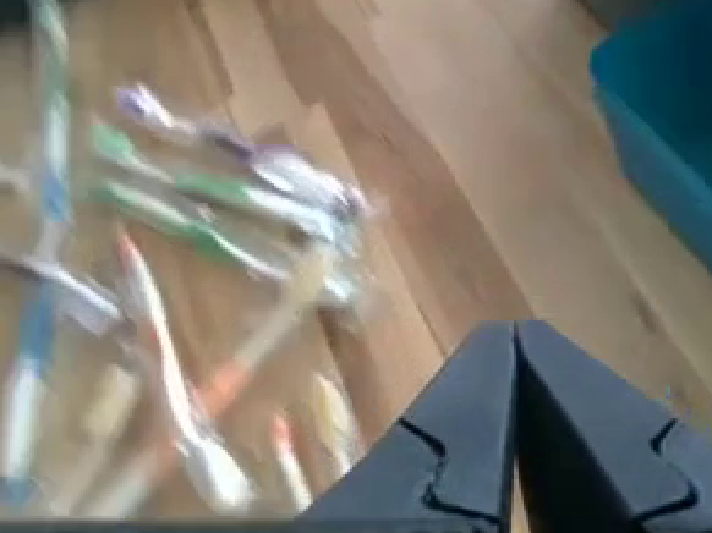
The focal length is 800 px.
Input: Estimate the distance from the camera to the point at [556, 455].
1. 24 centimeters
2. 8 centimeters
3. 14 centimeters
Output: 2. 8 centimeters
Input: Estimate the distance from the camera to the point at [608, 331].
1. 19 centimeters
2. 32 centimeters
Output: 2. 32 centimeters
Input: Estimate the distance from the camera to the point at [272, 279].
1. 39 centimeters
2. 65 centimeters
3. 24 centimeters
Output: 1. 39 centimeters
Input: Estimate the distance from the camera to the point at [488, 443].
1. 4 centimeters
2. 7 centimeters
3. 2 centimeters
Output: 2. 7 centimeters
